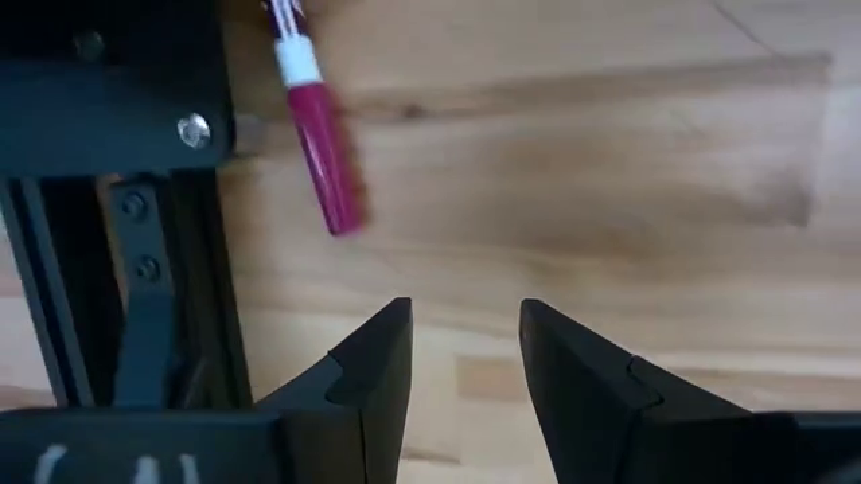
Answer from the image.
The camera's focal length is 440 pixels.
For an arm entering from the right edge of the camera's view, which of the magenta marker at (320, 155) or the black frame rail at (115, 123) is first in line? the magenta marker
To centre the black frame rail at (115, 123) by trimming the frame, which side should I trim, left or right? right
